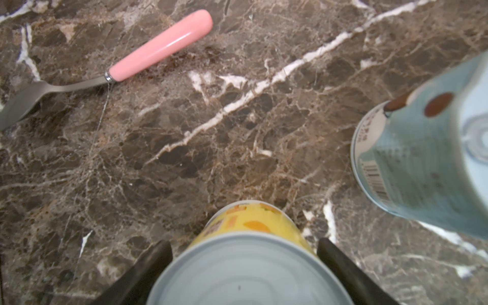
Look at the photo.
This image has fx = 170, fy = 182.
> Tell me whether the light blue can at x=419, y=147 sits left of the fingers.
no
